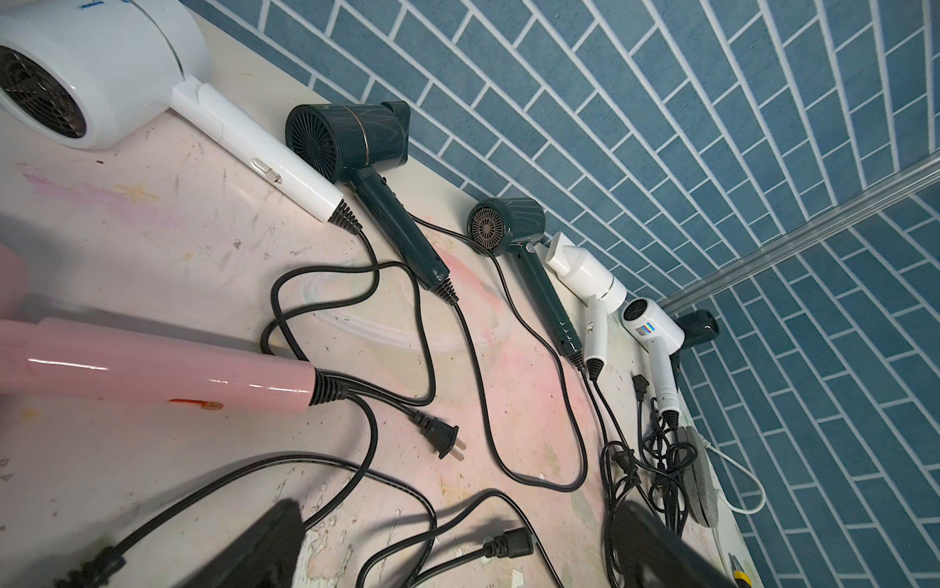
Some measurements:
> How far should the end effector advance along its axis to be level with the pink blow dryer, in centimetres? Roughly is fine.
7 cm.
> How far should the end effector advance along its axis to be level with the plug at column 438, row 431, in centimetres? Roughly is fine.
14 cm.
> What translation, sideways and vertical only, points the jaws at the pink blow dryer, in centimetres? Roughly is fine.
Left: 16 cm, then up: 0 cm.
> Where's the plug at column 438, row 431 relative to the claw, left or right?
Left.
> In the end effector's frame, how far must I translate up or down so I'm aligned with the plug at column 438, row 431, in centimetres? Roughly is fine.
Down: 12 cm.
